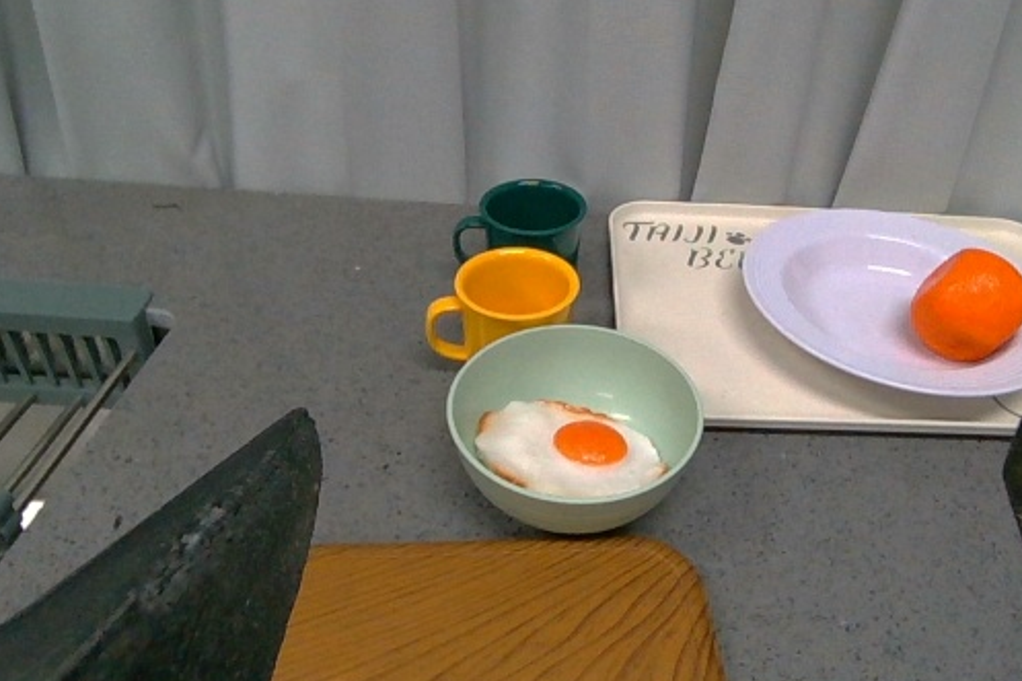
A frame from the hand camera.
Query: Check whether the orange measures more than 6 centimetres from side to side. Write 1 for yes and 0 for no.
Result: 1
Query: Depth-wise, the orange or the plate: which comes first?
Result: The orange
